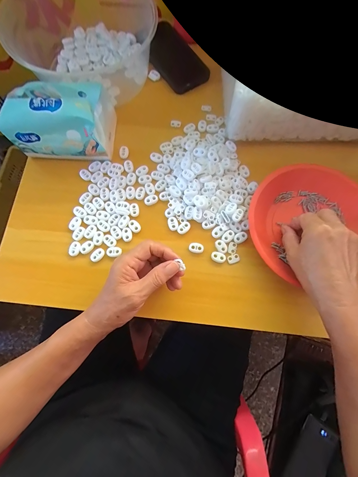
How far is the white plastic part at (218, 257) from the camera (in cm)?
32.9
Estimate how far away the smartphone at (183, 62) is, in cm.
41.9
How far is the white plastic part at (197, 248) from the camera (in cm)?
33.2
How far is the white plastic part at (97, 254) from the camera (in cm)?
32.4
